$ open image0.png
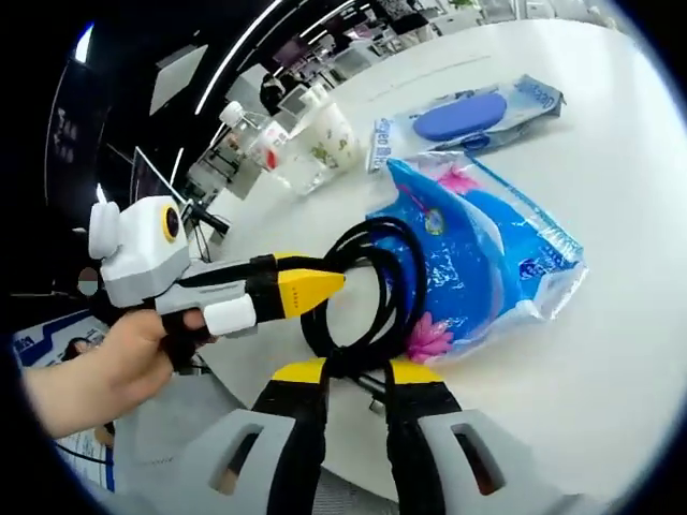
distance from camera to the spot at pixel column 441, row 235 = 4.9 in
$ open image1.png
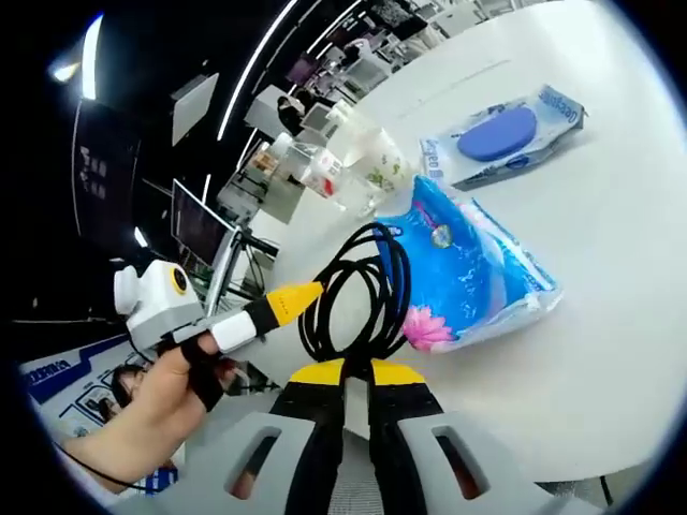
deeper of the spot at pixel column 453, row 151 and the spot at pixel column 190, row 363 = the spot at pixel column 453, row 151
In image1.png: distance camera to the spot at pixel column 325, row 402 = 2.7 in
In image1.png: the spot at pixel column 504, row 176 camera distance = 7.0 in
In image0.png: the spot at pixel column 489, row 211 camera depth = 4.6 in
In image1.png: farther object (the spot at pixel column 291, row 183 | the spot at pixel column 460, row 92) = the spot at pixel column 291, row 183
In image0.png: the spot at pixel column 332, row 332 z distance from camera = 6.4 in
